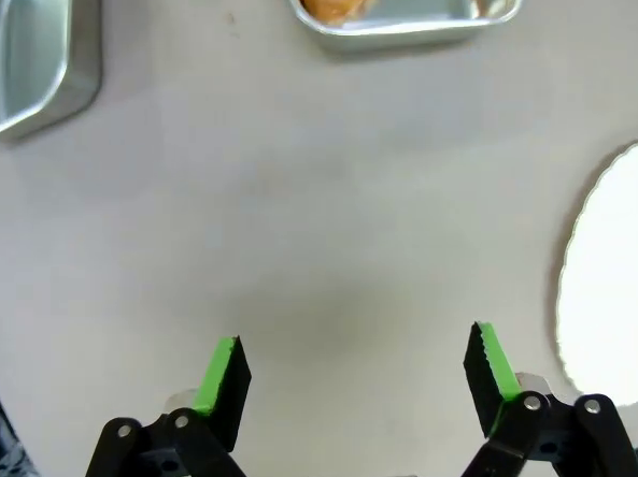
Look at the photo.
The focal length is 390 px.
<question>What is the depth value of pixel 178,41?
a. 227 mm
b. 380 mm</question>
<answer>a.</answer>
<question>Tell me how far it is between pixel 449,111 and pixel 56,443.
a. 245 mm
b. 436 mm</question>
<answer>b.</answer>
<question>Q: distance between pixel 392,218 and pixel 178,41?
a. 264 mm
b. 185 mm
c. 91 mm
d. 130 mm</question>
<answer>b.</answer>
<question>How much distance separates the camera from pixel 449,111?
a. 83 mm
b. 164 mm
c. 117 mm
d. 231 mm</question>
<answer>d.</answer>
